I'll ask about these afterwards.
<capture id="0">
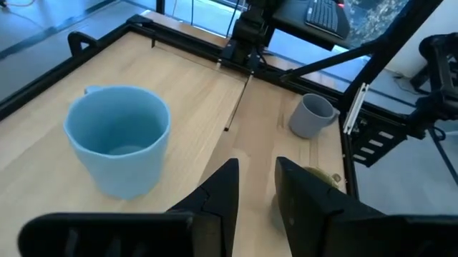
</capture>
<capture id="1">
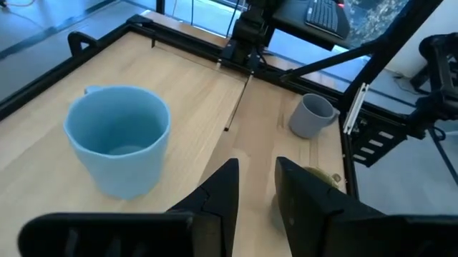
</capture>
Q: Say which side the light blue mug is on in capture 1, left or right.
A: left
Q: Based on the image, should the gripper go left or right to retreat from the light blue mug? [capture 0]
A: right
